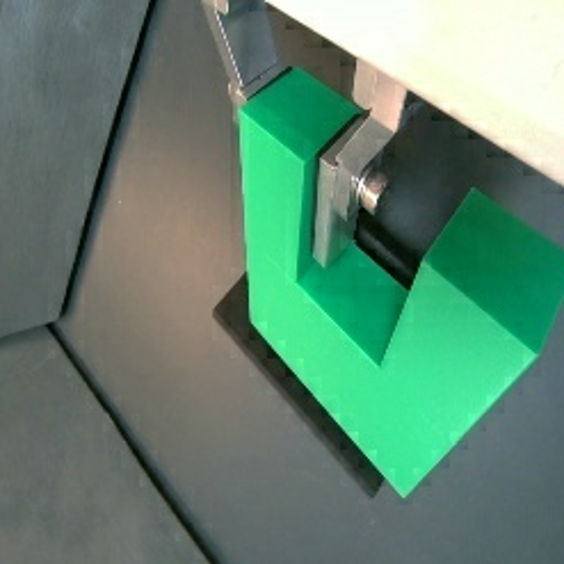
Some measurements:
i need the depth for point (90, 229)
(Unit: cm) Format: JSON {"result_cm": 30.8}
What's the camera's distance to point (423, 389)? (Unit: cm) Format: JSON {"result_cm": 11.1}
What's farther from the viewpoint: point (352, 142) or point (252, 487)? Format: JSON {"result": "point (252, 487)"}
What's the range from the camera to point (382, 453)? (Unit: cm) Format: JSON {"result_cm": 14.9}
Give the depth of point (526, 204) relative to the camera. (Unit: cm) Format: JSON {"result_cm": 17.8}
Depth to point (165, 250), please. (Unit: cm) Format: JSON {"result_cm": 27.5}
